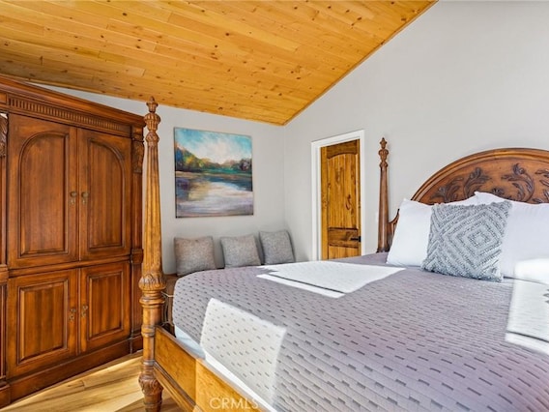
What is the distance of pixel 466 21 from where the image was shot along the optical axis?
2.78 meters

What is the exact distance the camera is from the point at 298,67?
3515 millimetres

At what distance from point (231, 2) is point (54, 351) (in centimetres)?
270

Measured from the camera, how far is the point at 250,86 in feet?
12.1

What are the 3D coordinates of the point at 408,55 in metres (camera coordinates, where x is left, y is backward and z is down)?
(-1.15, -3.17, -1.29)

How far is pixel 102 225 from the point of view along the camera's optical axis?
9.22 feet

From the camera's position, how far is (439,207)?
7.07 feet

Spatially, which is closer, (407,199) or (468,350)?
(468,350)

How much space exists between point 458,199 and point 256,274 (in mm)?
1629

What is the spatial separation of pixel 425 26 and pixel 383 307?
8.89 ft

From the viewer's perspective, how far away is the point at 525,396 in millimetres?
693

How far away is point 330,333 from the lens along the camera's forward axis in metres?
1.02

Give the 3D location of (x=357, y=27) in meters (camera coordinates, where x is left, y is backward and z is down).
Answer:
(-0.70, -3.13, -1.51)

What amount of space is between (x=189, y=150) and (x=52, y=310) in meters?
1.99

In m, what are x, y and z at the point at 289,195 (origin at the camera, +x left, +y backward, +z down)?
(-0.19, -4.58, -0.13)

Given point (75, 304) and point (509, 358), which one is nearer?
point (509, 358)

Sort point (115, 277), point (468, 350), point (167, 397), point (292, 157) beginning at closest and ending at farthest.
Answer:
point (468, 350) → point (167, 397) → point (115, 277) → point (292, 157)

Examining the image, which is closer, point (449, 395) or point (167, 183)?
point (449, 395)

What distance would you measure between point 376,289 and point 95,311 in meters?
2.18

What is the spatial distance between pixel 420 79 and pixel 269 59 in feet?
4.31

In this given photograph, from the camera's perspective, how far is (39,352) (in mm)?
2428

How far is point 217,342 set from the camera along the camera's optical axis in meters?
1.45

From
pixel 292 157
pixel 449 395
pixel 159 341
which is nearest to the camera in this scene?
pixel 449 395
